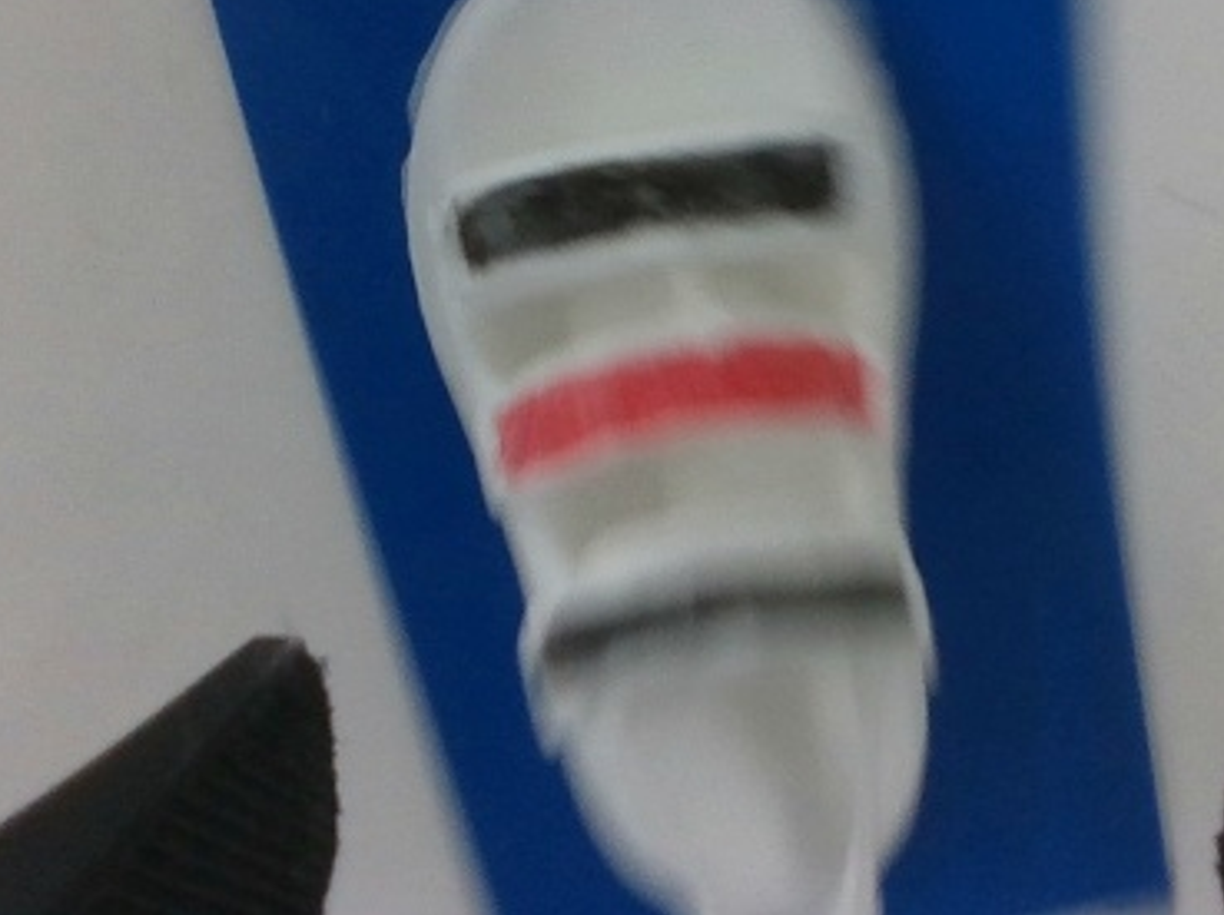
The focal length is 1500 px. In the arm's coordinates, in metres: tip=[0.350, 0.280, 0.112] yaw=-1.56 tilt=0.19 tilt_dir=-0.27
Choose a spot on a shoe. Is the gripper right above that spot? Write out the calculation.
Shoe: at (678, 462)
Spot straight below the gripper: (737, 538)
Gap right in the picture ≈ -0.006 m
Gap up in the picture ≈ 0.008 m
Picture right, in the arm's axes = (cos(yaw), sin(yaw)) = (cos(-1.56), sin(-1.56)) = (0.011, -1.000)
Picture up, in the arm's axes = (-sin(yaw), cos(yaw)) = (1.000, 0.011)
Move = gap right · picture right + gap up · picture up = -0.006 · (0.011, -1.000) + 0.008 · (1.000, 0.011) = (0.008, 0.006) m
Target = tip + move = (0.350, 0.280) + (0.008, 0.006) = (0.358, 0.286) m
Distance to move = √(0.008² + 0.006²) = 0.010 m
Lined up (within 0.02 m)? 0.010 < 0.02, so yes
